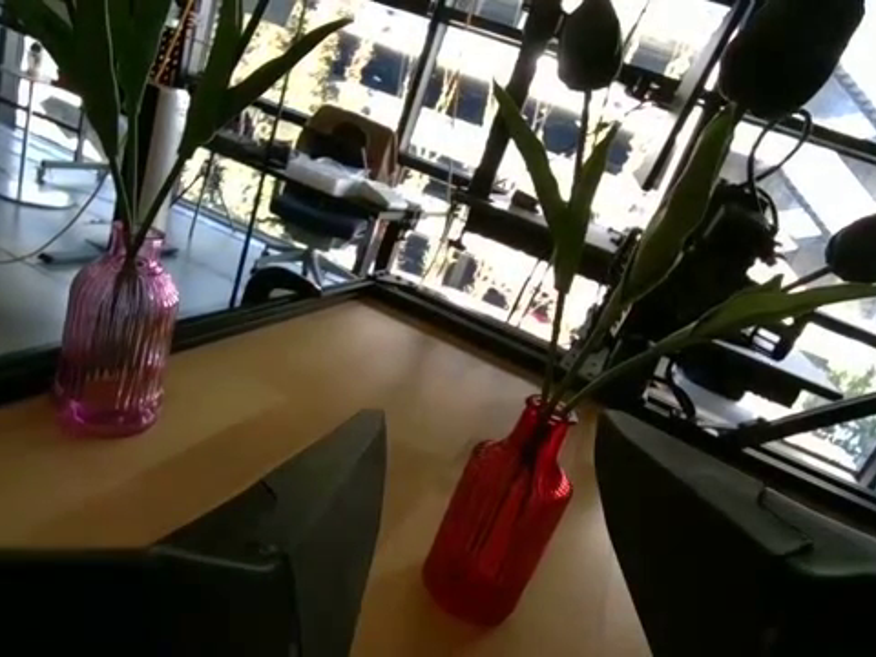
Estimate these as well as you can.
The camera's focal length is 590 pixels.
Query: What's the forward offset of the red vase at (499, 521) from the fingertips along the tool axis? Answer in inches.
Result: 6.7 in.
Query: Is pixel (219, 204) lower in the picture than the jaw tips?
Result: No.
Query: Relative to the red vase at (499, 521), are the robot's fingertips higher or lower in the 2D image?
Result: Higher.
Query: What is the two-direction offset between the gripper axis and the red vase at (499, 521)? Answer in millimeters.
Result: Right: 21 mm and down: 149 mm.
